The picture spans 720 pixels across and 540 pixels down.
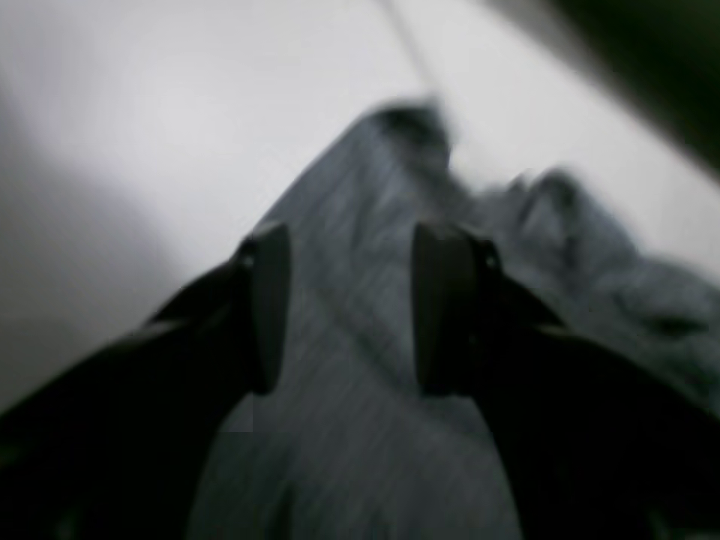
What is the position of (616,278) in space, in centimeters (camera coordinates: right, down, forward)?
(18.5, 0.6, 29.5)

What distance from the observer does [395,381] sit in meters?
0.220

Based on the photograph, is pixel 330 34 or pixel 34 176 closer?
pixel 34 176

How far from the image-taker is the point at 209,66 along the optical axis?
250mm

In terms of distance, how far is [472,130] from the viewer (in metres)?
0.301

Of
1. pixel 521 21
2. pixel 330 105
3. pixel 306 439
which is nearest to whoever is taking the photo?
pixel 306 439

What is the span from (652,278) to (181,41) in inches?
14.39

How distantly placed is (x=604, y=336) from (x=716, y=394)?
0.105m

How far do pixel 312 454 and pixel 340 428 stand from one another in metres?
0.018

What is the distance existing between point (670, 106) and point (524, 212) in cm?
25.4

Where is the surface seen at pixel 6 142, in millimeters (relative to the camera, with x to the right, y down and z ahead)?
(-175, -63, 199)

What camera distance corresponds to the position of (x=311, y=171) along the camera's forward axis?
0.811 ft

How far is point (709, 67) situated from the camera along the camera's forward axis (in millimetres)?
420

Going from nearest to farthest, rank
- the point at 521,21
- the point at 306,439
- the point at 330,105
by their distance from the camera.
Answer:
the point at 306,439
the point at 330,105
the point at 521,21

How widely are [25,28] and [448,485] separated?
1.109 feet

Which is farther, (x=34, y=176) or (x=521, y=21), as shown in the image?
(x=521, y=21)

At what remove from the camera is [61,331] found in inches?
7.07

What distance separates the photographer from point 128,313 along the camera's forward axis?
0.191 m

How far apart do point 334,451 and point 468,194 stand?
0.599 ft

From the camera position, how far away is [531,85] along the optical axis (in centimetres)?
34.1

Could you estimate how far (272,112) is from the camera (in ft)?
0.831

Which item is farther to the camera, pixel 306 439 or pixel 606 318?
pixel 606 318

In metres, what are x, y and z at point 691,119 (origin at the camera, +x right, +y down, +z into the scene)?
(0.332, -0.150, 0.407)
